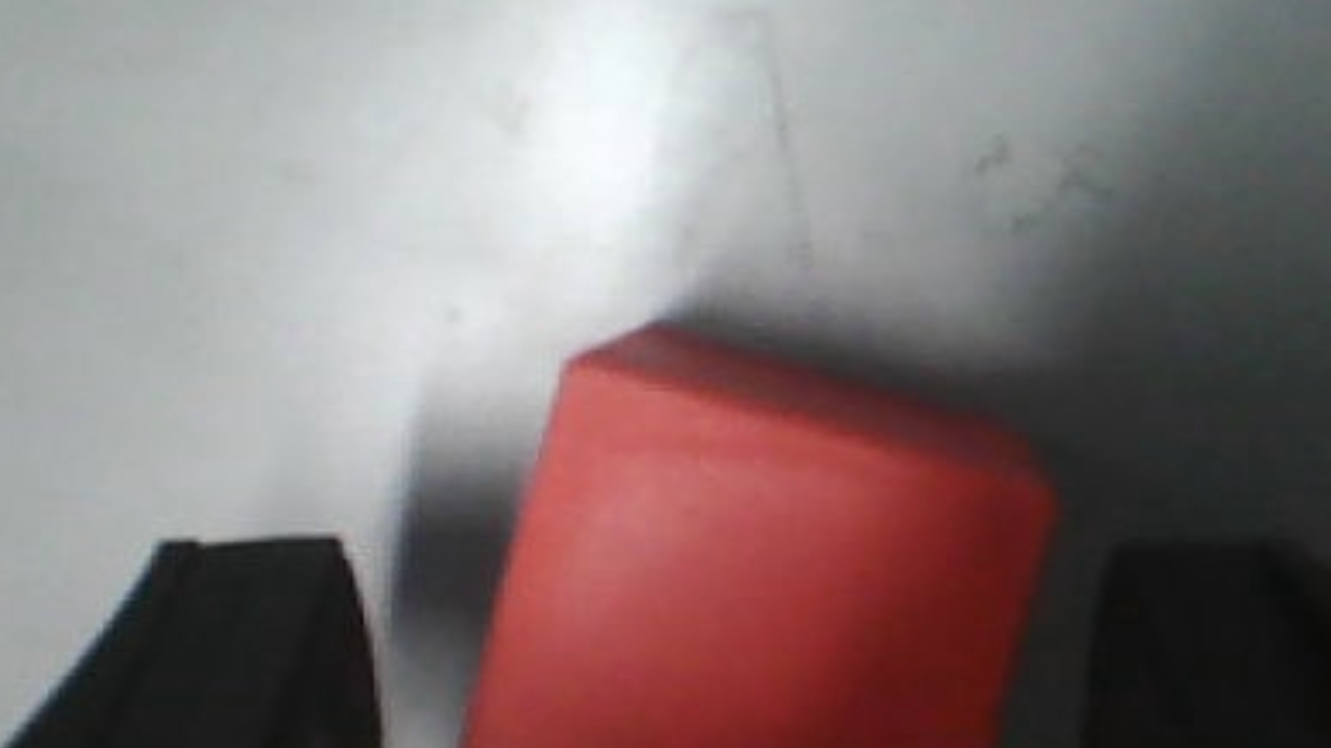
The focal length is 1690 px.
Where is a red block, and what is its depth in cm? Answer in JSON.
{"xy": [773, 574], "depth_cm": 11.2}
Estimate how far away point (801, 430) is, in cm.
11.3
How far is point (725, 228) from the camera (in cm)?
14.9
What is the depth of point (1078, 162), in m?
0.147
